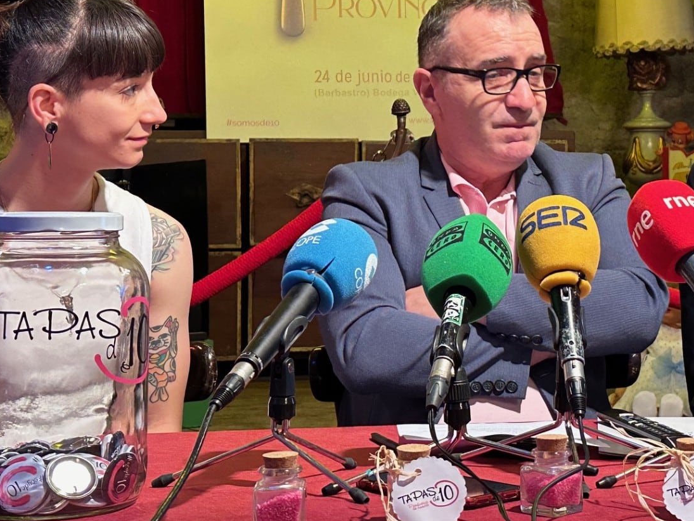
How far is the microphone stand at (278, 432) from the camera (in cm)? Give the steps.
Opposite edges: (152, 482), (368, 499)
Actual size parallel to the image plane ≈ 19.8 cm
Size in pixels = √((368 - 152)² + (499 - 482)²) = 217 px
Focal length ≈ 1260 px
Depth = focal length × actual size / size in pixels = 1260 × 19.8 / 217 = 115.0 cm
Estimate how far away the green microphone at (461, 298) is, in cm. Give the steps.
Opposite edges: (511, 253), (426, 407)
Actual size parallel to the image plane ≈ 16.4 cm
Size in pixels = √((511 - 426)² + (407 - 253)²) = 176 px
Depth = focal length × actual size / size in pixels = 1260 × 16.4 / 176 = 117.4 cm
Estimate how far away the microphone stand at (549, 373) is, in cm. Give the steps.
Opposite edges: (469, 390), (641, 360)
Actual size parallel to the image plane ≈ 15.2 cm
Size in pixels = √((641 - 469)² + (390 - 360)²) = 175 px
Depth = focal length × actual size / size in pixels = 1260 × 15.2 / 175 = 109.4 cm
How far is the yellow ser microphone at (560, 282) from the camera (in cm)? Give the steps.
Opposite edges: (572, 198), (572, 413)
Actual size parallel to the image plane ≈ 20.1 cm
Size in pixels = 413 - 198 = 215 px
Depth = focal length × actual size / size in pixels = 1260 × 20.1 / 215 = 117.8 cm
